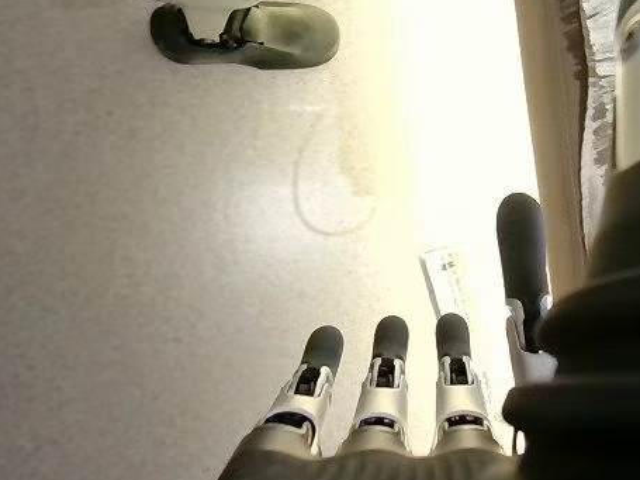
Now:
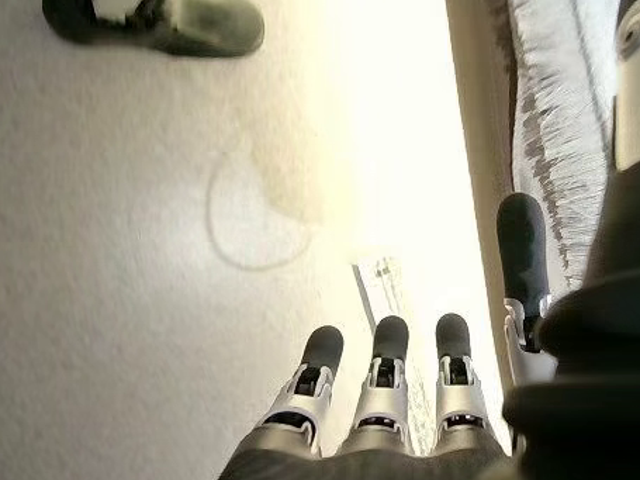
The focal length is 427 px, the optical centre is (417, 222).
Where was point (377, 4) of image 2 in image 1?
[446, 6]
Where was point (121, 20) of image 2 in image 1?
[215, 39]
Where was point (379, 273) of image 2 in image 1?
[444, 267]
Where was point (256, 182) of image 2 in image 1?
[332, 182]
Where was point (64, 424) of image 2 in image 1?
[175, 390]
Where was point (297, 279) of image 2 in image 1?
[368, 271]
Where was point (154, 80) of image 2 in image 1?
[244, 92]
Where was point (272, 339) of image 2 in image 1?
[346, 326]
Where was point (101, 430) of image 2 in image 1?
[205, 396]
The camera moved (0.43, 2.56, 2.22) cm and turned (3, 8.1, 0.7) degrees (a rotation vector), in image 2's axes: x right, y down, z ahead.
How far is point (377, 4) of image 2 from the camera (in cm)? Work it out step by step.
Match in image 1: (446, 6)
Lens distortion: small
Without the rotation = (446, 6) rotated by (-3, -8.1, -0.7) degrees = (383, 33)
Shift in y = 33 - 4 = 29 px
Pixels from centre = 33 - 222 = -189 px
Depth = (focal length * move down - pixels from centre * move ahead) / shift = (427 * 2.56 - (-189) * 2.22) / 29 = (1093.12 - (-419.58)) / 29 = 1512.7 / 29 = 52.2 cm
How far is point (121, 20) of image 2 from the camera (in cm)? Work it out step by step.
Match in image 1: (215, 39)
Lens distortion: small
Without the rotation = (215, 39) rotated by (-3, -8.1, -0.7) degrees = (138, 54)
Shift in y = 54 - 20 = 34 px
Pixels from centre = 54 - 222 = -168 px
Depth = (focal length * move down - pixels from centre * move ahead) / shift = (427 * 2.56 - (-168) * 2.22) / 34 = (1093.12 - (-372.96)) / 34 = 1466.08 / 34 = 43.1 cm
